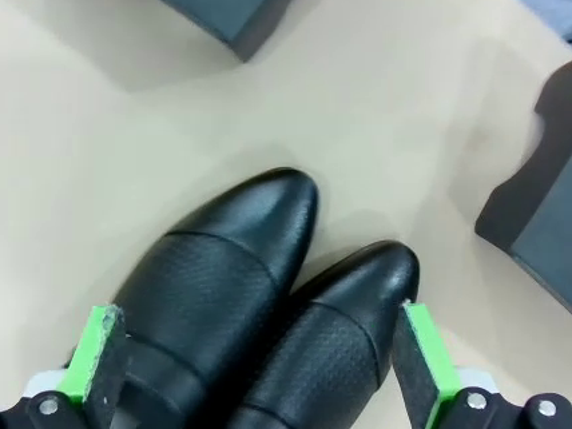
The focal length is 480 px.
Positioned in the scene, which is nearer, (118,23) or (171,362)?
(171,362)

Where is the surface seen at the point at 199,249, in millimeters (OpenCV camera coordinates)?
(-50, 20, 276)

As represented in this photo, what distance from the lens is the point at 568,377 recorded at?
340 mm

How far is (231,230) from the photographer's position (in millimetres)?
281

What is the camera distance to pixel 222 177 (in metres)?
0.322

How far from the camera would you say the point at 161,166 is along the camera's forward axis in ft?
1.044

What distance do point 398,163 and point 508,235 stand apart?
3.68 inches

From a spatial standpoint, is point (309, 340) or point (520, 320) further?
point (520, 320)

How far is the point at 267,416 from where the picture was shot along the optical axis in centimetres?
23.4

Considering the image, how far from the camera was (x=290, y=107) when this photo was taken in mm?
332

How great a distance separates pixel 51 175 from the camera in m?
0.308

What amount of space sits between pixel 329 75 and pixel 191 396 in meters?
0.233

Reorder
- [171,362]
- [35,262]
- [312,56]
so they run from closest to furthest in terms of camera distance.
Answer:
[171,362]
[35,262]
[312,56]

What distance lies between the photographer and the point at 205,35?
1.079 ft

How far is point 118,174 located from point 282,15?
161 millimetres

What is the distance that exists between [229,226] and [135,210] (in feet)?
0.247

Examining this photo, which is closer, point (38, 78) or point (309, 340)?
point (309, 340)

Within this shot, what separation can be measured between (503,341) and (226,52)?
29.6 centimetres

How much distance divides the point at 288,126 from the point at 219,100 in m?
0.050

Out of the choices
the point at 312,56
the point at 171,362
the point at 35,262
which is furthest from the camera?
the point at 312,56

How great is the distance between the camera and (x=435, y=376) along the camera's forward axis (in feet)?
0.366

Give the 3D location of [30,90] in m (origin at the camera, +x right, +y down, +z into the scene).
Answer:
(-0.186, -0.090, 0.310)

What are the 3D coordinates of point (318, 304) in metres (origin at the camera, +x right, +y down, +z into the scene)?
(0.019, 0.052, 0.280)
